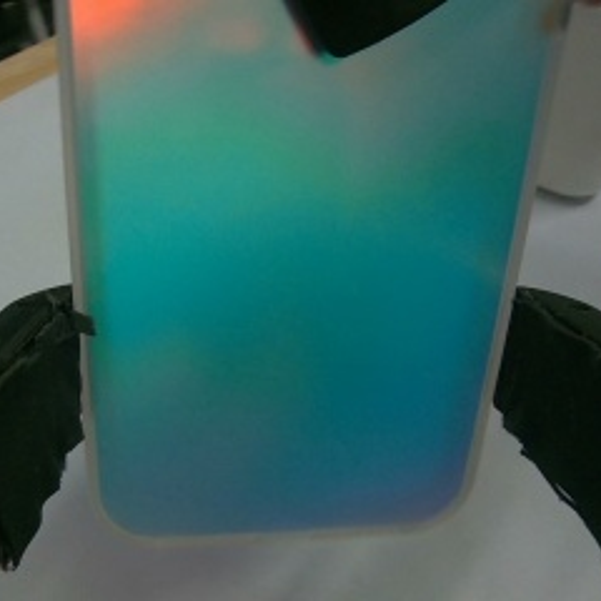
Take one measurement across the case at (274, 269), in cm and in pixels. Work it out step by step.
Physical size ≈ 7.4 cm
Endpoints: (73, 269), (517, 269)
Size in pixels = 517 - 73 = 444 px
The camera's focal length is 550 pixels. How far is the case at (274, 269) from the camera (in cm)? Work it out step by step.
Depth = focal length * physical size / size in pixels = 550 * 7.4 / 444 = 9.2 cm
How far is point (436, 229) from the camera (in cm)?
8.8
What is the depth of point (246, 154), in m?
0.084
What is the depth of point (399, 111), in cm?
8.2
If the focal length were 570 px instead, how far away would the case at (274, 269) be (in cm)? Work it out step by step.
Depth = focal length * physical size / size in pixels = 570 * 7.4 / 444 = 9.5 cm
